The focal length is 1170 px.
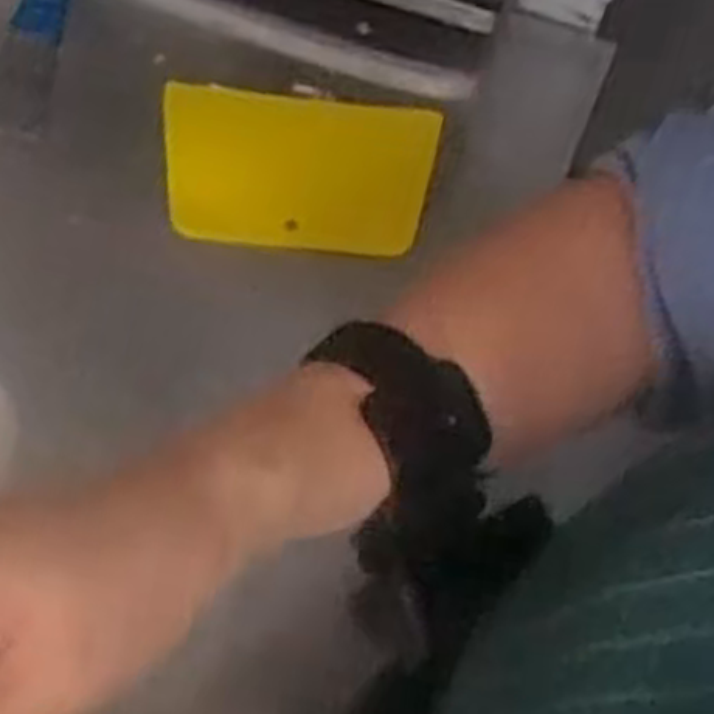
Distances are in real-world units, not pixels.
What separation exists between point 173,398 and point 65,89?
208 mm

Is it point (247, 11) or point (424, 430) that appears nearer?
point (424, 430)

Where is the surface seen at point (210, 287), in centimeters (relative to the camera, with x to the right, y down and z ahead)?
(-8.3, -3.9, 65.9)

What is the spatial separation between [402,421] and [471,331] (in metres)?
0.035

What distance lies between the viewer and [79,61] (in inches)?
28.40

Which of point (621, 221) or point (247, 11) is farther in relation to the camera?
point (247, 11)

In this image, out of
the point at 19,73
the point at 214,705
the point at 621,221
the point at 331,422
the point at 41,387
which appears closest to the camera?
the point at 331,422

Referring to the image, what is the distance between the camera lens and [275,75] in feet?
2.404

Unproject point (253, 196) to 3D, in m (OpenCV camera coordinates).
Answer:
(-0.060, -0.092, 0.677)

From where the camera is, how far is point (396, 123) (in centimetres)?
71.5

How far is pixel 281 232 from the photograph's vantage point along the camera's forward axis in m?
0.672

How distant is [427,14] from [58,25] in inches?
9.09

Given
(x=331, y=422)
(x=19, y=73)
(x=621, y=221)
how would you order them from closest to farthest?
(x=331, y=422) → (x=621, y=221) → (x=19, y=73)

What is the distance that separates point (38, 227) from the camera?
0.656 metres

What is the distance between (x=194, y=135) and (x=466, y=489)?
38.3 centimetres

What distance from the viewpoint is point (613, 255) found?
0.382 meters

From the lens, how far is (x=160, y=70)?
72.4 cm

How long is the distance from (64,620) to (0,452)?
18.9cm

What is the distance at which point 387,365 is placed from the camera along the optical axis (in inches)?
14.39

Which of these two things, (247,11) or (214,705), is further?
(247,11)

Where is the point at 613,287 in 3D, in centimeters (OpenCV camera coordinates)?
(7.8, -2.1, 37.9)

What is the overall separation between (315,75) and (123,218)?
16.1 cm

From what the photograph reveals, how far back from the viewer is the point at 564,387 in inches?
14.73
